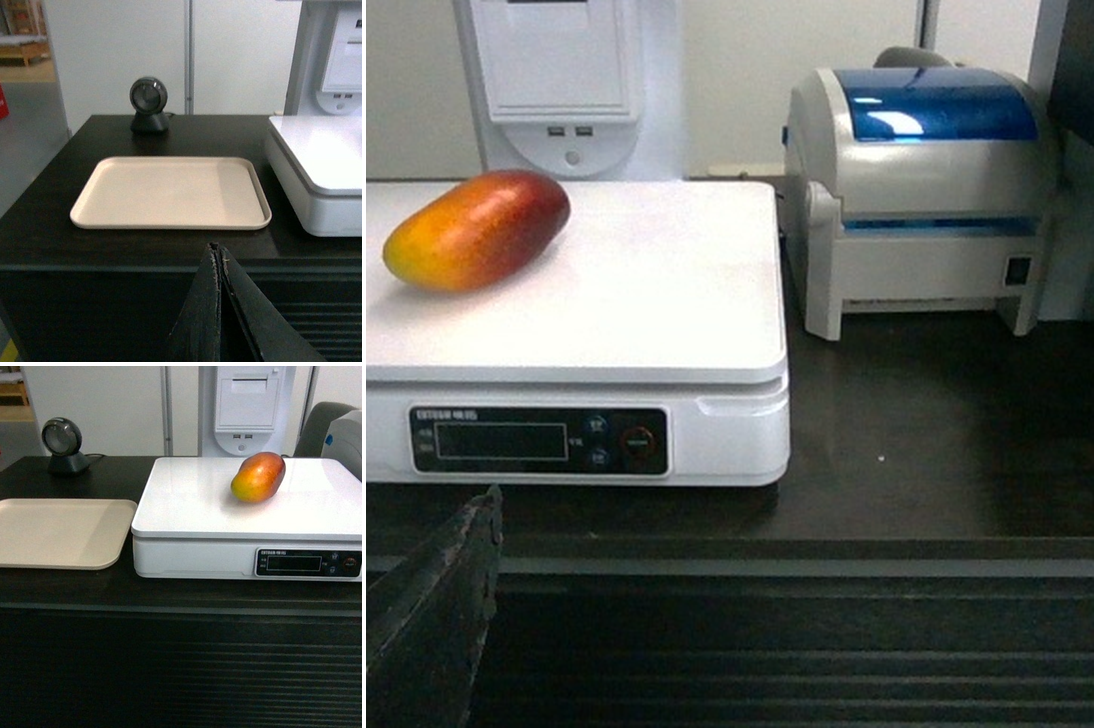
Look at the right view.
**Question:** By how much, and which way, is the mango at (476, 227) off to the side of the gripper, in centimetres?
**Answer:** 15.6 centimetres left

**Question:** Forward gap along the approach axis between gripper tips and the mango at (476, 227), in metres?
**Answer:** roughly 0.319 metres

